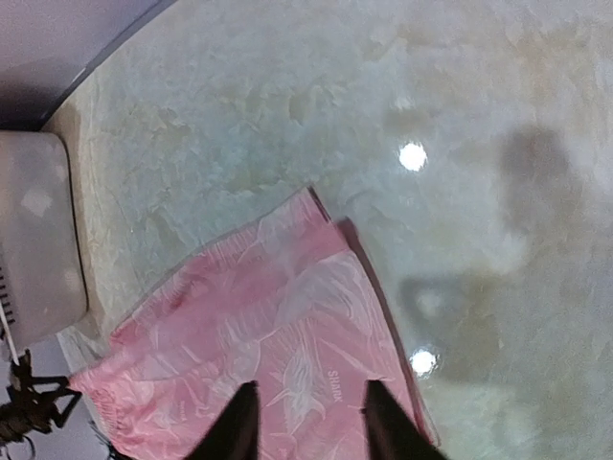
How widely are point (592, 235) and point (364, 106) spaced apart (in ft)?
0.505

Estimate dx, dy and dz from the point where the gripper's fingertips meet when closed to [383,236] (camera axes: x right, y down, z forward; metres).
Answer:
(0.044, -0.048, 0.100)

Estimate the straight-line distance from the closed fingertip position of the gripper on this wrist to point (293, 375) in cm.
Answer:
16.8

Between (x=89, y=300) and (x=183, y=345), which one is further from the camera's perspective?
(x=89, y=300)

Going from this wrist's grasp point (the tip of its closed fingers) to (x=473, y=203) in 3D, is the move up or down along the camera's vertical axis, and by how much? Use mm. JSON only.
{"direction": "up", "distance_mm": 67}

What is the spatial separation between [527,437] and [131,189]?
1.360ft

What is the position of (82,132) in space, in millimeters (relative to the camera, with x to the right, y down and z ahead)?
(-294, -125, 344)

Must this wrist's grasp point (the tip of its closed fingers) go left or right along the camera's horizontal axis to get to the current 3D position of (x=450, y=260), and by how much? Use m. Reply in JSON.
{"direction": "right", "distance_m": 0.081}

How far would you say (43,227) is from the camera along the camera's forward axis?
0.333m

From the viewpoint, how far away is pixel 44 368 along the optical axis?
0.555m

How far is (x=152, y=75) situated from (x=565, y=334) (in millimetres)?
385

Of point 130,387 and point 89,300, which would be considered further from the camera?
point 89,300

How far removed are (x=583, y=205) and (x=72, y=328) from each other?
2.411 ft

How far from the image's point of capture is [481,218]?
16.4 centimetres

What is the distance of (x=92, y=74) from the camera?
12.54 inches

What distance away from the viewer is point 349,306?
0.212m

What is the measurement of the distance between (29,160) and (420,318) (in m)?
0.470

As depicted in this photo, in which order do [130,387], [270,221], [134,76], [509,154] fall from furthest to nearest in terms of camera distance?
[130,387]
[134,76]
[270,221]
[509,154]

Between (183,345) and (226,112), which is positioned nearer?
(226,112)

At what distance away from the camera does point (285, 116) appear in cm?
20.8

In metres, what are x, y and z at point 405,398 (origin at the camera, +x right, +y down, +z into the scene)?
(0.069, 0.120, 0.205)

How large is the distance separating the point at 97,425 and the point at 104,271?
59.3cm

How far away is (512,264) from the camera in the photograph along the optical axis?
0.159 meters

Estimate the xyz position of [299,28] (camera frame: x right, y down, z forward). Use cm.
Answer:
(-0.6, -13.4, 19.1)

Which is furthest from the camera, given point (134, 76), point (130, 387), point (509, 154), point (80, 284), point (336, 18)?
point (80, 284)

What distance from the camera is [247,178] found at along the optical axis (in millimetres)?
231

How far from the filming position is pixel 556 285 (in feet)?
0.487
